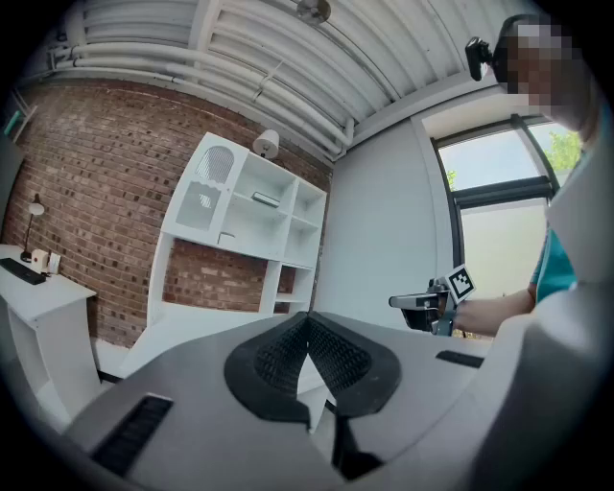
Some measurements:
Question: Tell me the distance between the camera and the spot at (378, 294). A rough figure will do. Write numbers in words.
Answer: Three feet

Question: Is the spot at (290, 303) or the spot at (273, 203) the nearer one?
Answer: The spot at (273, 203)

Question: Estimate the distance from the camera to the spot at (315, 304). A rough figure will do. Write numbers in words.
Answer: Five feet

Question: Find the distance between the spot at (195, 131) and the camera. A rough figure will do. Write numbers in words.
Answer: Three feet

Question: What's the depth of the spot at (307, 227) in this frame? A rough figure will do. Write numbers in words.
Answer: Four feet

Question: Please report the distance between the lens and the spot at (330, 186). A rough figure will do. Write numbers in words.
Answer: Six feet

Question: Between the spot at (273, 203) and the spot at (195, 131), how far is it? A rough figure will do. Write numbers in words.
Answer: Three feet

